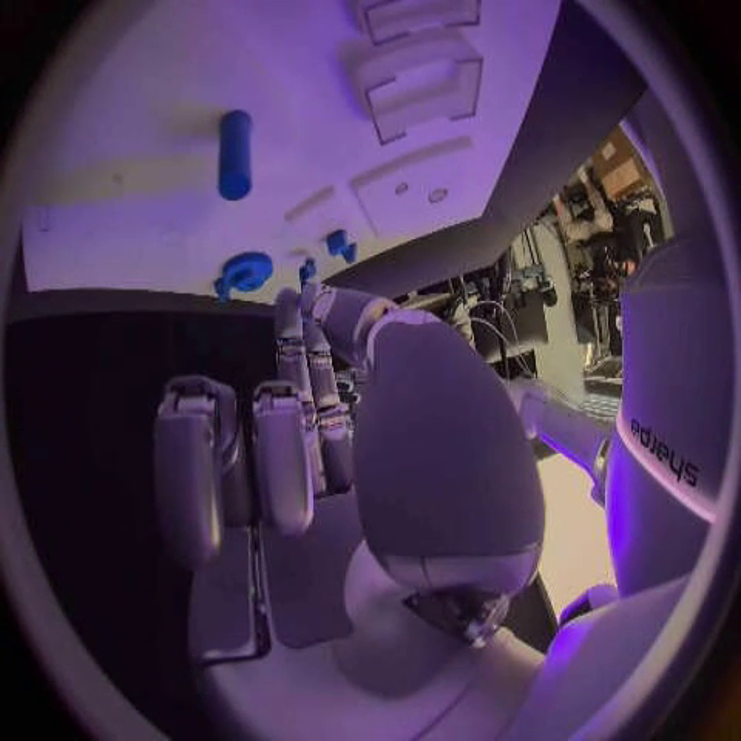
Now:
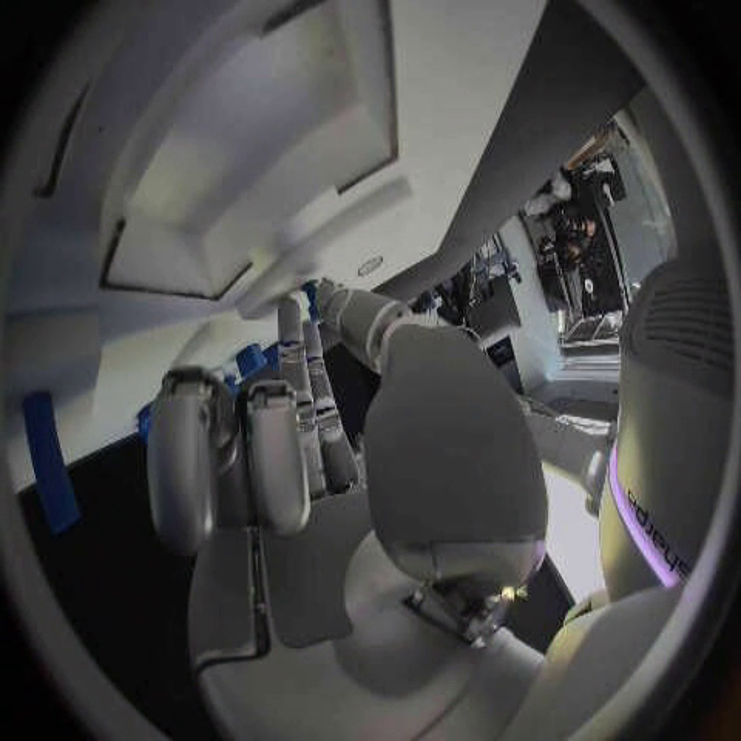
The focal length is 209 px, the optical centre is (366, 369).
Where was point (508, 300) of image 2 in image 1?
[539, 316]
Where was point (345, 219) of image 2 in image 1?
[436, 148]
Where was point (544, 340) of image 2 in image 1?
[569, 368]
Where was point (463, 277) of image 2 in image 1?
[498, 271]
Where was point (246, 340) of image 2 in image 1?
[340, 223]
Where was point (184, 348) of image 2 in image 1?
[306, 198]
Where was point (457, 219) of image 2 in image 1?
[499, 189]
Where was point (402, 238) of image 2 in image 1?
[461, 183]
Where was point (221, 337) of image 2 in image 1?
[330, 207]
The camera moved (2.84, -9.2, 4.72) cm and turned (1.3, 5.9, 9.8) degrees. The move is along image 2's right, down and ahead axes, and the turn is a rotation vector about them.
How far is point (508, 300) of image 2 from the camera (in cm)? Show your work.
In image 1: (539, 316)
Lens distortion: too large to triangulate
Depth by eye ≈ 127.4 cm
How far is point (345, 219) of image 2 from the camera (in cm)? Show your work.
In image 1: (436, 148)
Lens distortion: too large to triangulate
Depth by eye ≈ 8.9 cm
